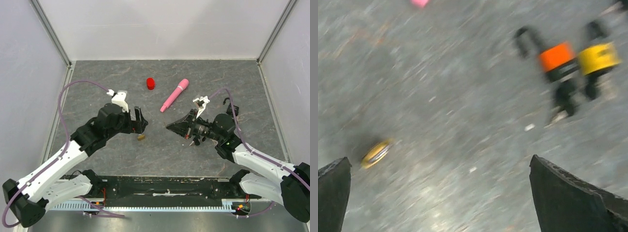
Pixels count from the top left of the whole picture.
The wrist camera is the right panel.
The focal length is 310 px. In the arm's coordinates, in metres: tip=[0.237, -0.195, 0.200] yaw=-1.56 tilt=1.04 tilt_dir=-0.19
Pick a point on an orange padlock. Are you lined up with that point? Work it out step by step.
Orange padlock: pixel (557, 58)
Going straight down, the gripper lands at: (383, 165)
Error right in the picture: about 0.221 m
Error up in the picture: about 0.139 m
Picture right, in the arm's axes = (cos(yaw), sin(yaw)) = (cos(-1.56), sin(-1.56)) = (0.011, -1.000)
Picture up, in the arm's axes = (-sin(yaw), cos(yaw)) = (1.000, 0.011)
Move = error right * picture right + error up * picture up = 0.221 * (0.011, -1.000) + 0.139 * (1.000, 0.011) = (0.141, -0.219) m
Target = tip + move = (0.237, -0.195) + (0.141, -0.219) = (0.378, -0.414) m
Length of the move = sqrt(0.141^2 + (-0.219)^2) = 0.260 m
Lined up (within 0.02 m)? 0.260 >= 0.02, so no
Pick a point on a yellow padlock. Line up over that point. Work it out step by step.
Yellow padlock: pixel (597, 59)
Going straight down, the gripper lands at: (383, 165)
Error right in the picture: about 0.283 m
Error up in the picture: about 0.143 m
Picture right, in the arm's axes = (cos(yaw), sin(yaw)) = (cos(-1.56), sin(-1.56)) = (0.011, -1.000)
Picture up, in the arm's axes = (-sin(yaw), cos(yaw)) = (1.000, 0.011)
Move = error right * picture right + error up * picture up = 0.283 * (0.011, -1.000) + 0.143 * (1.000, 0.011) = (0.146, -0.281) m
Target = tip + move = (0.237, -0.195) + (0.146, -0.281) = (0.383, -0.476) m
Length of the move = sqrt(0.146^2 + (-0.281)^2) = 0.317 m
Lined up to begin with (within 0.02 m)? 0.317 >= 0.02, so no
